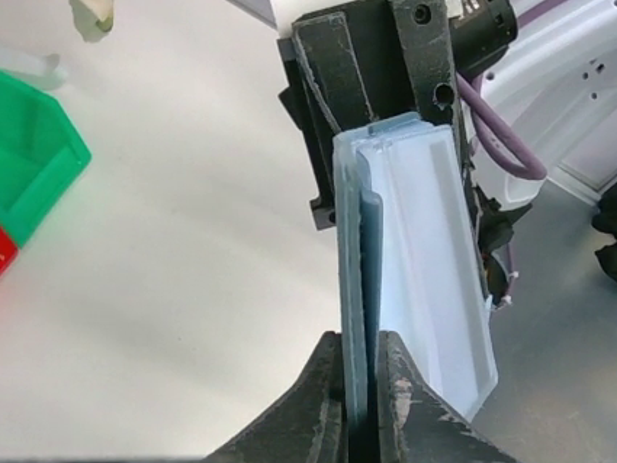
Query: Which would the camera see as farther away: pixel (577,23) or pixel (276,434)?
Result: Pixel (577,23).
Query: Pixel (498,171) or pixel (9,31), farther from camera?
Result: Pixel (9,31).
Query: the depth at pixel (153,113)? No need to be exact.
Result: 71cm.
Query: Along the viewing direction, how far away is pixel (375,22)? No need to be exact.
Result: 26cm.
